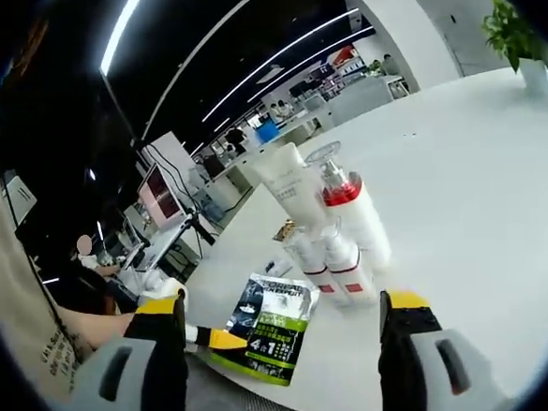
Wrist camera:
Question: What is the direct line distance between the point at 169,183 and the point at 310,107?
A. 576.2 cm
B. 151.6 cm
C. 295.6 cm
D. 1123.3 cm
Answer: C.

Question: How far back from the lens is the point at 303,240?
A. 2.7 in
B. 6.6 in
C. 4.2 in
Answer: B.

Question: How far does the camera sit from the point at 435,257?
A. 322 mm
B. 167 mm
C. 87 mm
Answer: B.

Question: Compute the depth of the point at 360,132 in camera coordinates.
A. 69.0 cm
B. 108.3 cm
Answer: A.

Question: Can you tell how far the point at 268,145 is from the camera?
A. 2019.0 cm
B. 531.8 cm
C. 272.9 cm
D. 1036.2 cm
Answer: C.

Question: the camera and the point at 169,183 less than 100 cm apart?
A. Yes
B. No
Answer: A.

